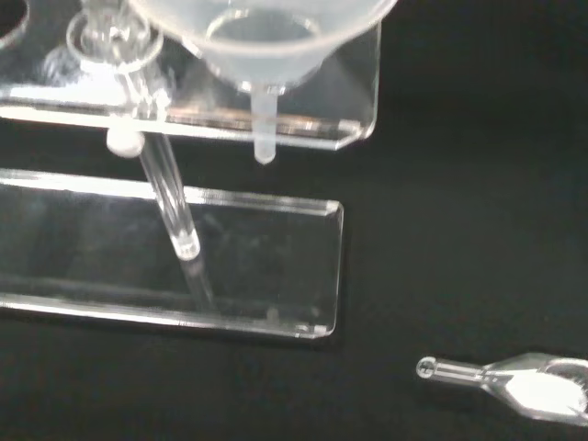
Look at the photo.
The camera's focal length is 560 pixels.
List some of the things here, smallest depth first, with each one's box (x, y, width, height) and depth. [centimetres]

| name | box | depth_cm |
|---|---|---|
| white plastic funnel | [130, 0, 268, 164] | 16.2 |
| clear acrylic stand | [0, 0, 380, 338] | 37.1 |

